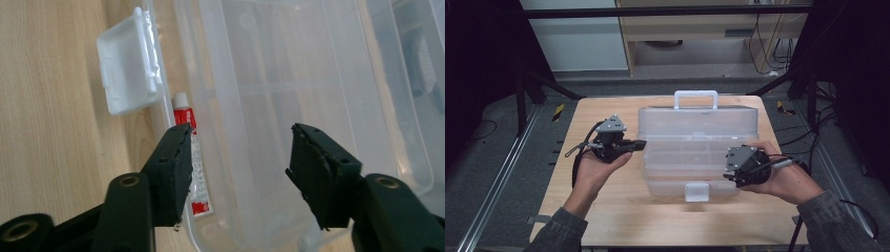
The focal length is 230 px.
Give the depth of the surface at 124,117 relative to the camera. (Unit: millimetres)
231 mm
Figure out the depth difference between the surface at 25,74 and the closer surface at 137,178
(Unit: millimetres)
132 mm
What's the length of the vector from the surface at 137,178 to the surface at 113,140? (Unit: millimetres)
173 mm
